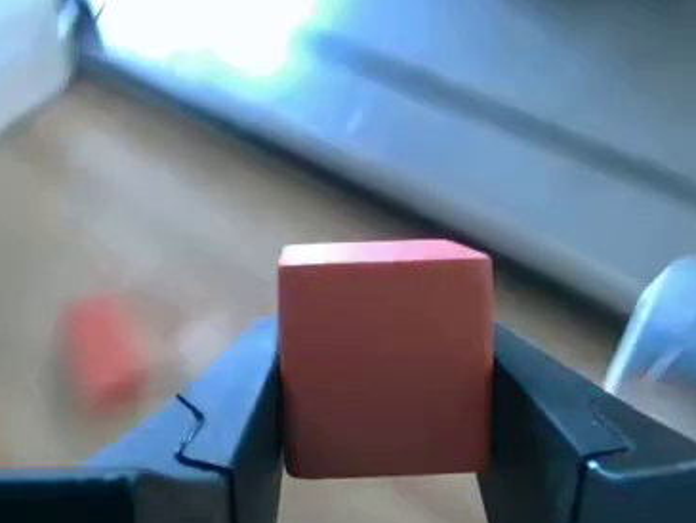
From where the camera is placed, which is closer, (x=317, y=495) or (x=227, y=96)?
(x=317, y=495)

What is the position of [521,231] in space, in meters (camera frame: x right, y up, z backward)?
(0.113, 0.020, -0.412)

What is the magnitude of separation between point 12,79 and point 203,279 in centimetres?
22.6

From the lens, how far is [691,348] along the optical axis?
1.045ft

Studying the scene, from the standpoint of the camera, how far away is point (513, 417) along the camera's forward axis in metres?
0.08

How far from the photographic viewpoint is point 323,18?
2.31 metres

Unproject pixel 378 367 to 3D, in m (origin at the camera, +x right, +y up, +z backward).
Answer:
(0.004, -0.014, -0.086)

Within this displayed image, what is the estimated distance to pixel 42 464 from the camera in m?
0.29

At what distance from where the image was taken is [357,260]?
0.09m

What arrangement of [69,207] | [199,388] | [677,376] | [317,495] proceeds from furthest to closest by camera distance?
[69,207]
[677,376]
[317,495]
[199,388]

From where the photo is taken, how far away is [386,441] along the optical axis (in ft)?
0.29

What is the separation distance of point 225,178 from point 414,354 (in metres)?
0.37

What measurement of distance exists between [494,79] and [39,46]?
184.5cm

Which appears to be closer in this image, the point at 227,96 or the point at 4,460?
the point at 4,460

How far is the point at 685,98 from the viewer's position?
2077 millimetres

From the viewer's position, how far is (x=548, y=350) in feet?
1.15
